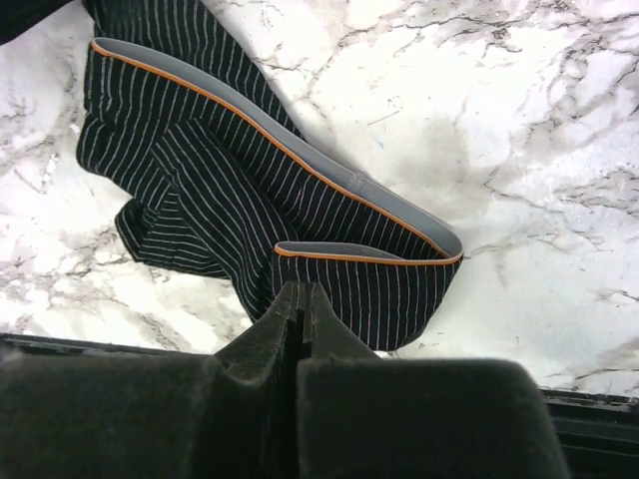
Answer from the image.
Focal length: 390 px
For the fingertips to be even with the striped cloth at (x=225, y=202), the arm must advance 6.0 cm.
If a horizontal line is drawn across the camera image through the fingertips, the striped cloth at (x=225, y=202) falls above it.
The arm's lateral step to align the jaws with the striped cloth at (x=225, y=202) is 4.2 cm left.
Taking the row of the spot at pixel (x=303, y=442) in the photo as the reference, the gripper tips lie above it.
